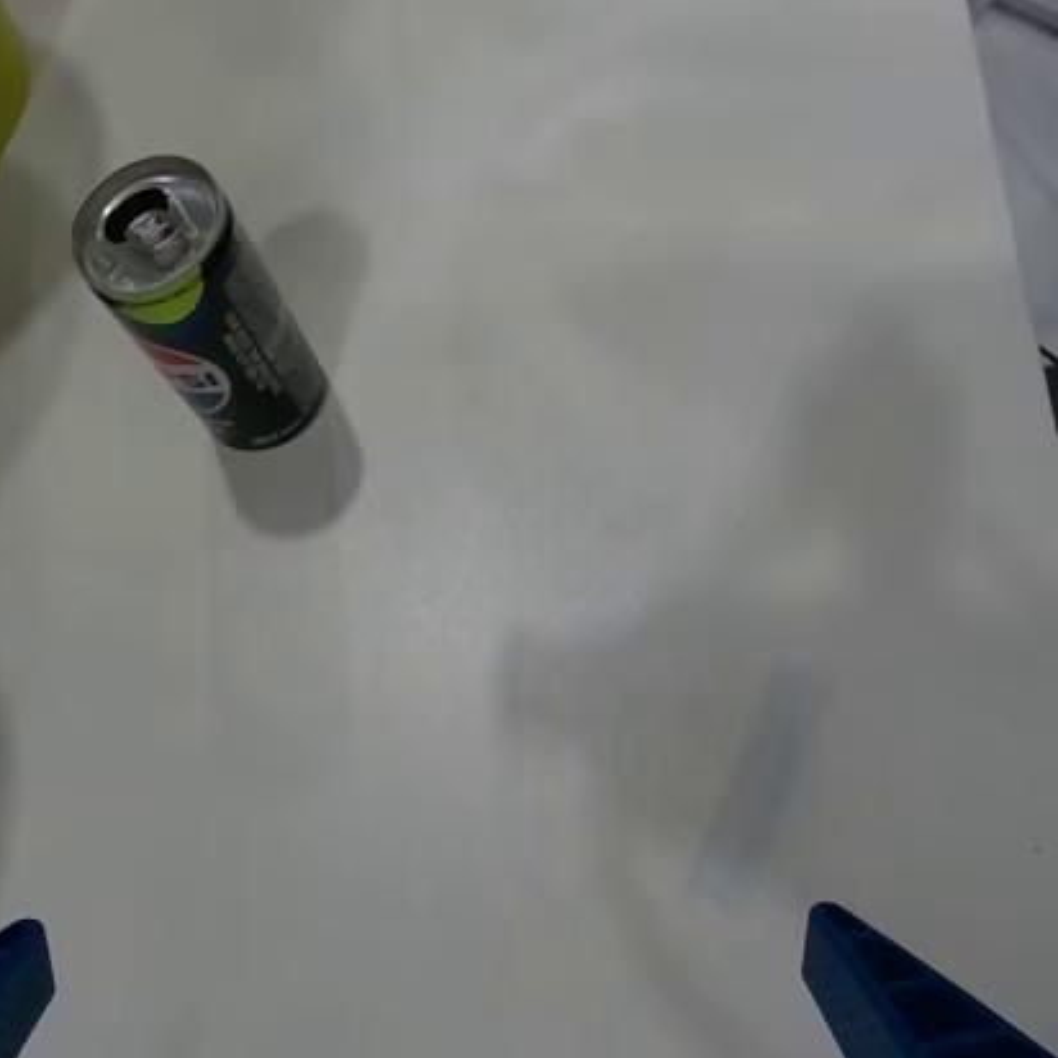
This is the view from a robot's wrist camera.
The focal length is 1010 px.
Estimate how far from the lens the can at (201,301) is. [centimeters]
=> 31.8
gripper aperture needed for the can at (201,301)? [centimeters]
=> 4.9
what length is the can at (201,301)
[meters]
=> 0.110
